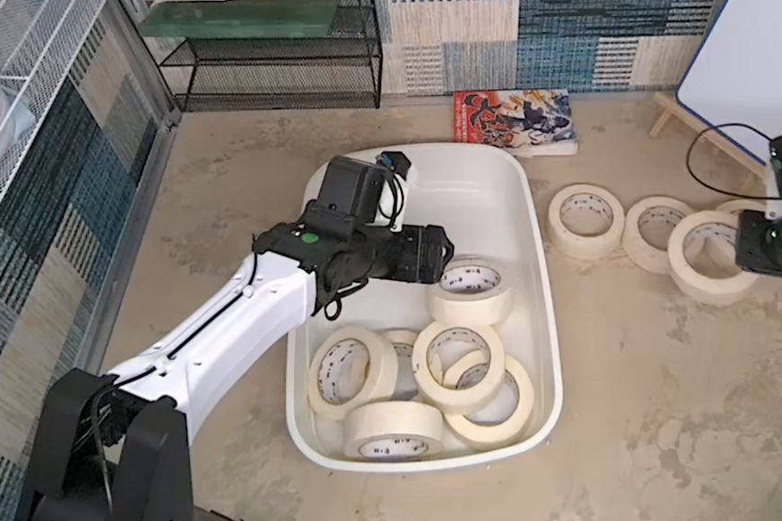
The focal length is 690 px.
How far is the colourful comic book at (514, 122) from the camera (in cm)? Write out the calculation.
Actual size ≈ 21.1 cm
Endpoints: (452, 122), (575, 122)
Size in pixels = 575 − 452 = 123 px
Depth = focal length × actual size / size in pixels = 690 × 21.1 / 123 = 118.4 cm
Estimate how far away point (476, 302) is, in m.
0.861
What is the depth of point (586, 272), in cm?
101.9
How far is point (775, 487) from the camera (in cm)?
82.7
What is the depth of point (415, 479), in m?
0.825
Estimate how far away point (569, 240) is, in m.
1.021
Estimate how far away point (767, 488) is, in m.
0.824
